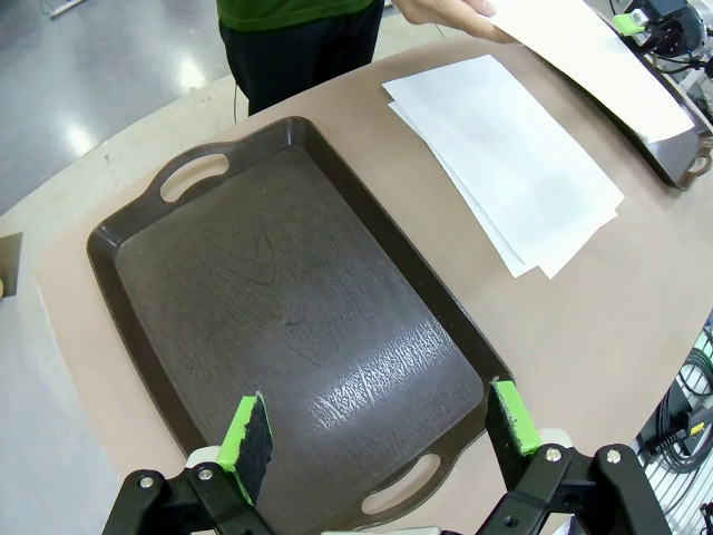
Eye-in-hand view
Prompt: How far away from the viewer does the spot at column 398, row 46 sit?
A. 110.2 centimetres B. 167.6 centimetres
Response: B

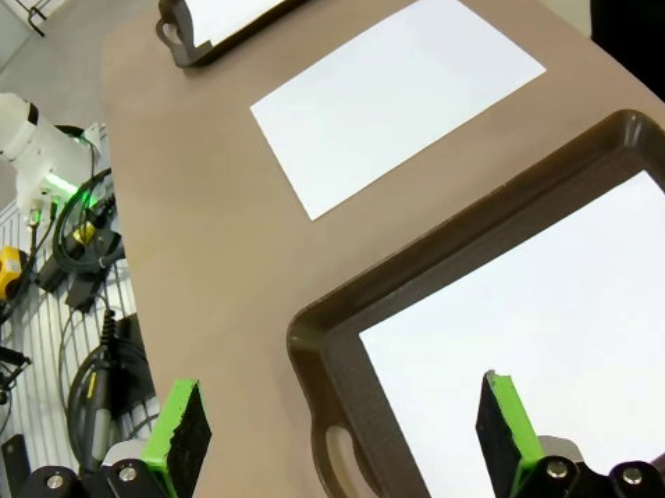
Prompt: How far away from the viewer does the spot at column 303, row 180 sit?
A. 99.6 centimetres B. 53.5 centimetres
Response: B

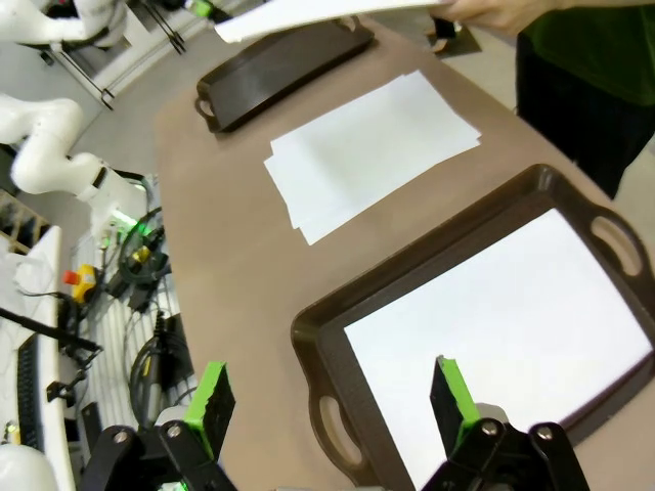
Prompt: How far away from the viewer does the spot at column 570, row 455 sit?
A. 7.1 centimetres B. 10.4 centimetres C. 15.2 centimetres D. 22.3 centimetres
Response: A

